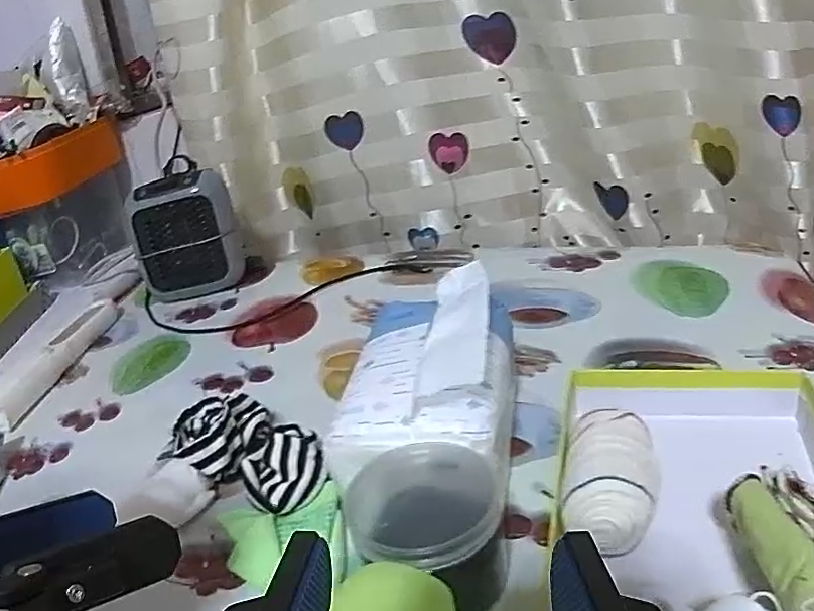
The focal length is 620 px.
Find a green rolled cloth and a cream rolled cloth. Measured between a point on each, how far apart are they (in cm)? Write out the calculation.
Green rolled cloth: at (793, 565), depth ≈ 20.2 cm
Cream rolled cloth: at (612, 474), depth ≈ 26.8 cm
Gap across the image ≈ 6.4 cm
Depth gap = 26.8 - 20.2 = 6.6 cm
Total distance = √(gap across the image² + depth gap²) = √(6.4² + 6.6²) = 9.2 cm
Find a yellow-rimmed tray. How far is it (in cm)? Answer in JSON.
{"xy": [813, 413], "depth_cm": 31.2}
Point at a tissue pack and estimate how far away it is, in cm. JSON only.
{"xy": [430, 383], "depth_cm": 29.5}
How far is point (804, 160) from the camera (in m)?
0.566
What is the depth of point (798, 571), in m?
0.198
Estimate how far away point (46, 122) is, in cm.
68.7
